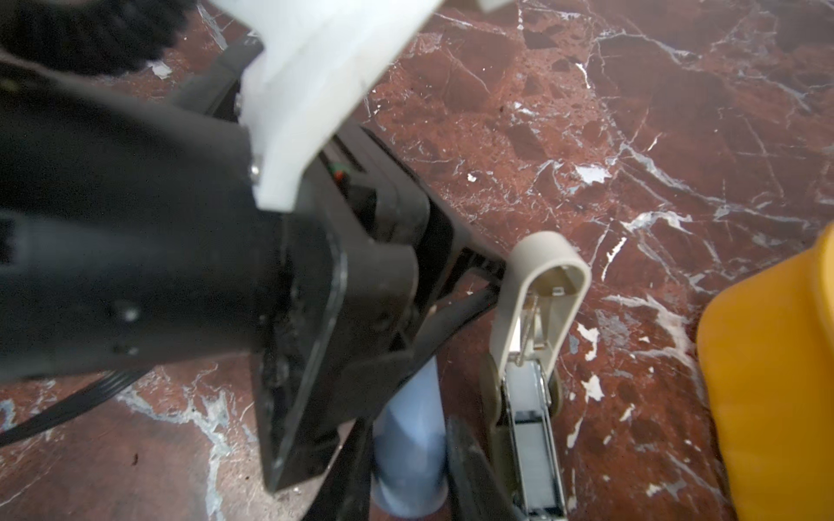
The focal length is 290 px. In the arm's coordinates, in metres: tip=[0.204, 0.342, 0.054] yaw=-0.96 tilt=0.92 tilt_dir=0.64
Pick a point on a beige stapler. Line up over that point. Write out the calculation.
Beige stapler: at (534, 316)
Going straight down, the gripper lands at: (403, 430)
Error right in the picture ≈ 0.052 m
Error up in the picture ≈ 0.037 m
Picture right, in the arm's axes = (cos(yaw), sin(yaw)) = (cos(-0.96), sin(-0.96)) = (0.574, -0.819)
Picture up, in the arm's axes = (-sin(yaw), cos(yaw)) = (0.819, 0.574)
Move = error right × picture right + error up × picture up = 0.052 × (0.574, -0.819) + 0.037 × (0.819, 0.574) = (0.060, -0.021) m
New position = tip + move = (0.204, 0.342) + (0.060, -0.021) = (0.264, 0.321) m
Distance to move = √(0.060² + (-0.021)²) = 0.064 m
Lined up already (within 0.02 m)? 0.064 ≥ 0.02, so no
